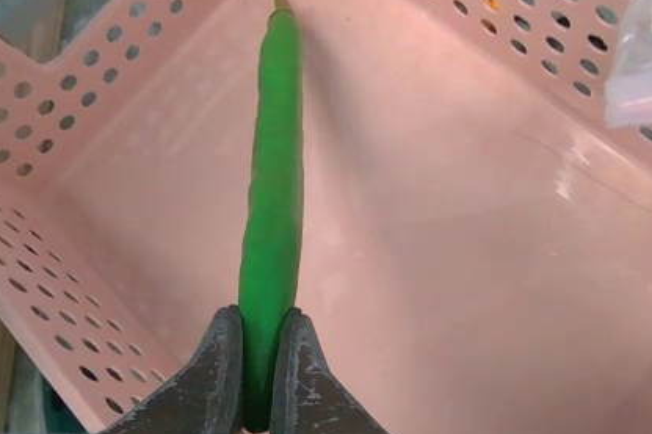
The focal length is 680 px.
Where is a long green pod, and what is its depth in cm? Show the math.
Pixel: (271, 242)
Edges: (249, 200), (301, 205)
Size in pixels = sqrt((301 - 249)^2 + (205 - 200)^2) = 52 px
True size: about 1.2 cm
Distance = focal length * true size / size in pixels = 680 * 1.2 / 52 = 15.7 cm
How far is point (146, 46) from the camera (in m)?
0.314
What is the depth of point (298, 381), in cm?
10.0
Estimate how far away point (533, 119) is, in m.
0.276
